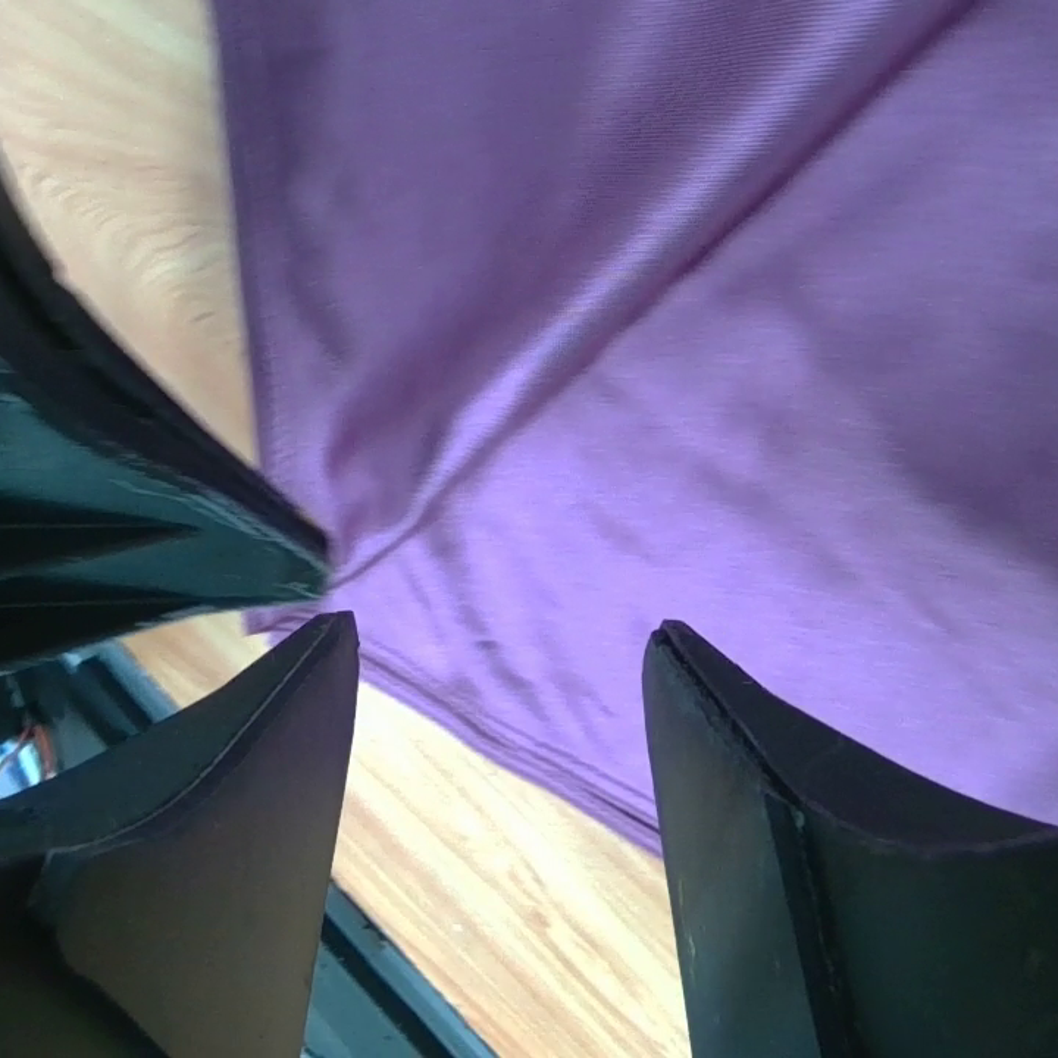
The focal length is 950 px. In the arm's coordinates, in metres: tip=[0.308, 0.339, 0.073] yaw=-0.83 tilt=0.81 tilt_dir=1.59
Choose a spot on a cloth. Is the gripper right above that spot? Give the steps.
Cloth: pixel (860, 328)
Spot straight below the gripper: (681, 523)
Gap right in the picture ≈ 0.031 m
Gap up in the picture ≈ 0.043 m
Picture right, in the arm's axes = (cos(yaw), sin(yaw)) = (cos(-0.83), sin(-0.83)) = (0.675, -0.738)
Picture up, in the arm's axes = (-sin(yaw), cos(yaw)) = (0.738, 0.675)
Move = gap right × picture right + gap up × picture up = 0.031 × (0.675, -0.738) + 0.043 × (0.738, 0.675) = (0.053, 0.006) m
Target = tip + move = (0.308, 0.339) + (0.053, 0.006) = (0.361, 0.345) m
Length of the move = √(0.053² + 0.006²) = 0.053 m
Lined up (within 0.02 m)? 0.053 ≥ 0.02, so no
